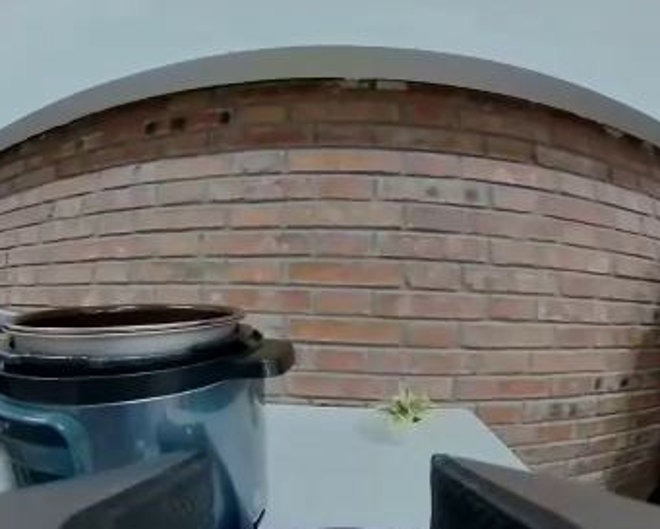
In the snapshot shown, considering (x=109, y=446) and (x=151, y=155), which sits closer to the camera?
(x=109, y=446)

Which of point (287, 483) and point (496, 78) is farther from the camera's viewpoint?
point (496, 78)

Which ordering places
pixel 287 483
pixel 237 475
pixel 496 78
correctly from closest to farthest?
1. pixel 237 475
2. pixel 287 483
3. pixel 496 78

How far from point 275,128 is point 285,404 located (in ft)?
1.92

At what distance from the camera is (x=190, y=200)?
611mm

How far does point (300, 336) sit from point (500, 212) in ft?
1.61

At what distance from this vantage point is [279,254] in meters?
0.59

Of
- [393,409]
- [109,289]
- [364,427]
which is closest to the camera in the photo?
[393,409]

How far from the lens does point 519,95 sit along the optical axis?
55.4 centimetres

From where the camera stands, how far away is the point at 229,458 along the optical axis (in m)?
0.18

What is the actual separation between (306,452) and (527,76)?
30.63 inches

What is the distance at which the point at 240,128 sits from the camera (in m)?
0.62

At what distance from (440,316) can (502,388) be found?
22.1 cm

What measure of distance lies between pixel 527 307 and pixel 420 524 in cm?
51.0

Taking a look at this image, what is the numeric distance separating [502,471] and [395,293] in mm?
523

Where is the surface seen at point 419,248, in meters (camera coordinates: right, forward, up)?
(0.177, 0.579, 0.033)

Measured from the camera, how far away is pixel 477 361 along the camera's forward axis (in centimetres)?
55.7

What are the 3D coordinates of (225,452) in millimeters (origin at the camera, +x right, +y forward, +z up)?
(-78, 180, -136)

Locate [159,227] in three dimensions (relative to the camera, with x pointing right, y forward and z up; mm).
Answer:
(-378, 608, 92)

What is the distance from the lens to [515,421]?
0.54 meters

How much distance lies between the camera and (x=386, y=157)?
1.967ft

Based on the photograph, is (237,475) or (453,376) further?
(453,376)

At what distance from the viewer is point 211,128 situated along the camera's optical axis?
624mm
